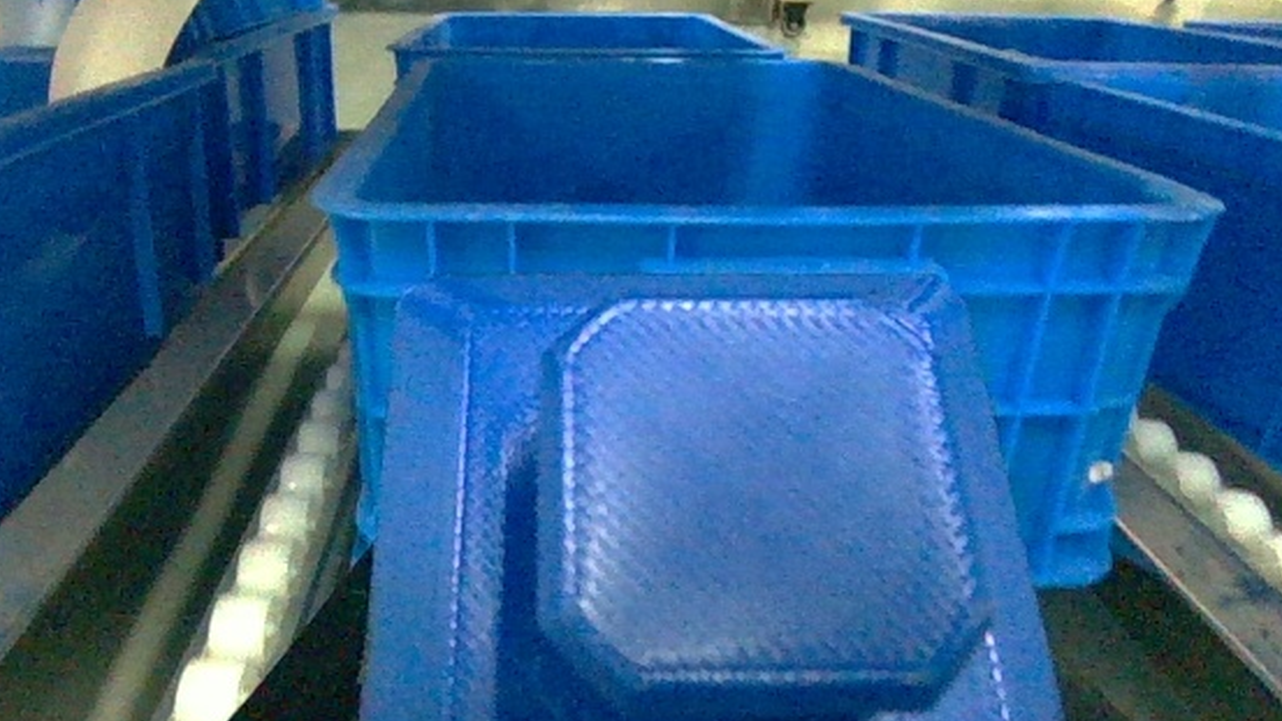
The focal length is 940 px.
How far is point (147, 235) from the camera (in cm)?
55.4
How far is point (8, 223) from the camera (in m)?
0.407
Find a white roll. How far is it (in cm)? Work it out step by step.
Position in the image: (244, 617)
Edges: (212, 619), (277, 633)
Span in the image = √((277 - 212)² + (633 - 619)²) = 66 px
Real span ≈ 2.6 cm
Depth = focal length · real span / span in the image = 940 · 2.6 / 66 = 37.0 cm
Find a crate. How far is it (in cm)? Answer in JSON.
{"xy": [763, 165], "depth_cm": 73.2}
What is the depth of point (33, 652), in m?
0.326
